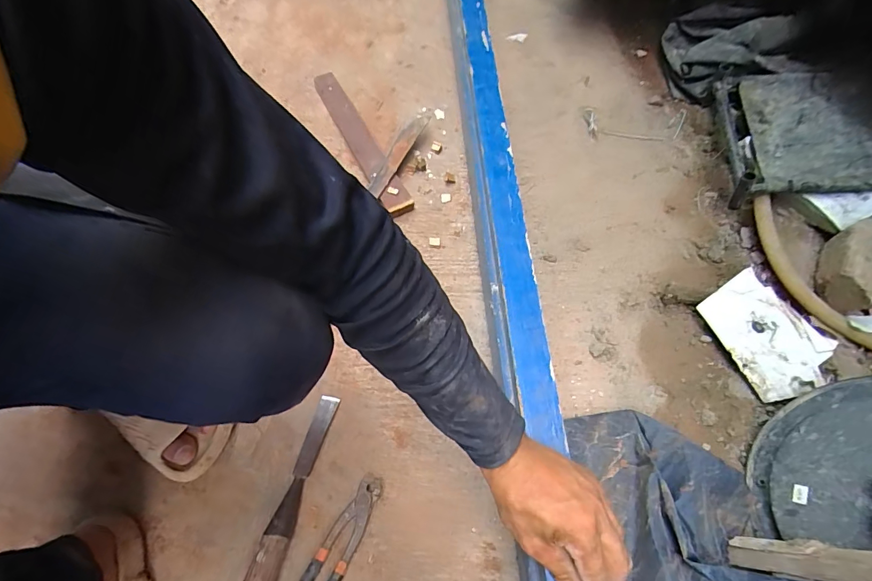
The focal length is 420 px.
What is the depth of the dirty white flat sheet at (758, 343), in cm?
56.1
